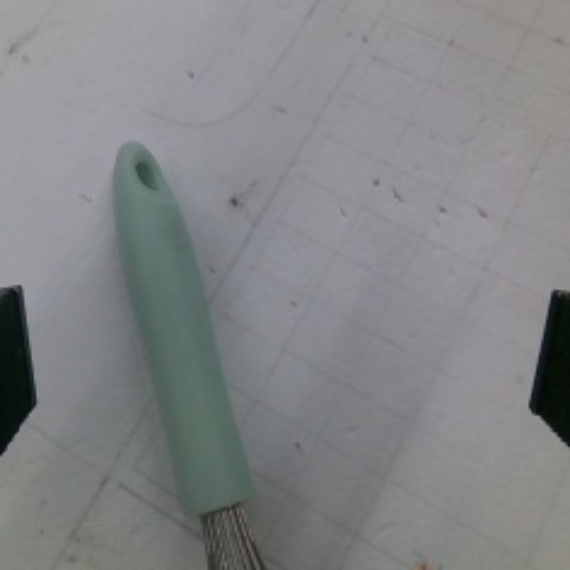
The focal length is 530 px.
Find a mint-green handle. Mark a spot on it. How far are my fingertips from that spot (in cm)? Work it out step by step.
Where the fingertips would meet: pixel (274, 314), depth ≈ 11.4 cm
Mint-green handle: pixel (155, 252), depth ≈ 17.1 cm
Forward = object depth - fingertip depth = 17.1 - 11.4 = 5.7 cm
Right of the fingertips ≈ -3.4 cm
Down from the fingertips ≈ -1.7 cm
Straight-line distance = sqrt(forward^2 + right^2 + down^2) = sqrt(5.7^2 + (-3.4)^2 + (-1.7)^2) = 6.9 cm
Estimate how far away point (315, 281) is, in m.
0.18
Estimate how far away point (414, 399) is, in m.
0.17
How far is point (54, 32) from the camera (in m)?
0.22
